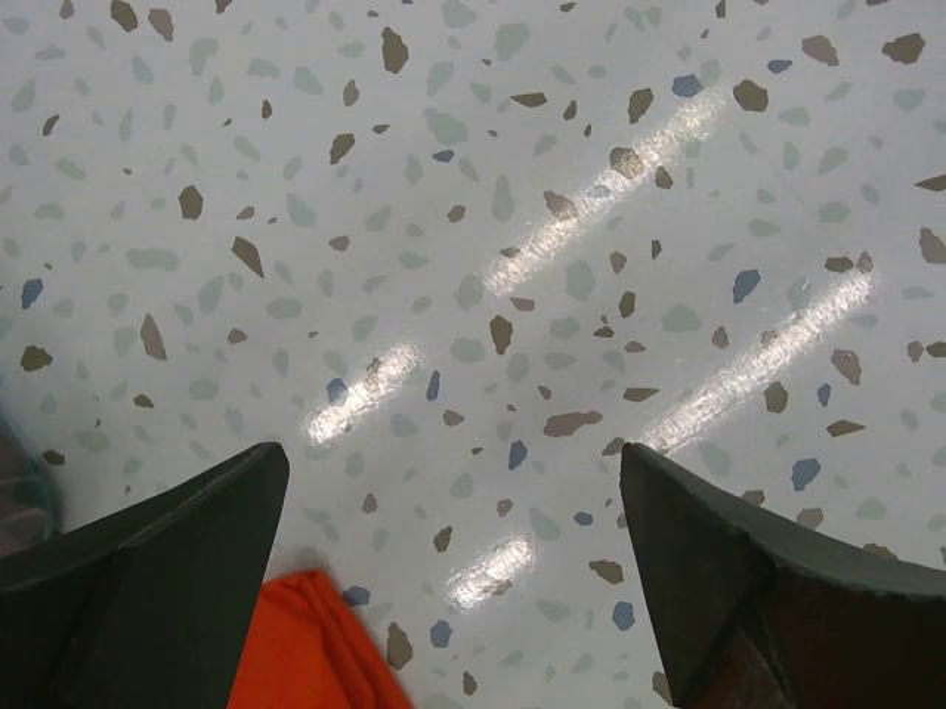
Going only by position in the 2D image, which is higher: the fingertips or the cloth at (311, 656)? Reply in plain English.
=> The fingertips are higher in the 2D image.
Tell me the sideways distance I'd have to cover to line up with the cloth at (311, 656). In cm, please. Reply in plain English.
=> With respect to the gripper tips, the lateral displacement of the cloth at (311, 656) is 7.9 cm to the left.
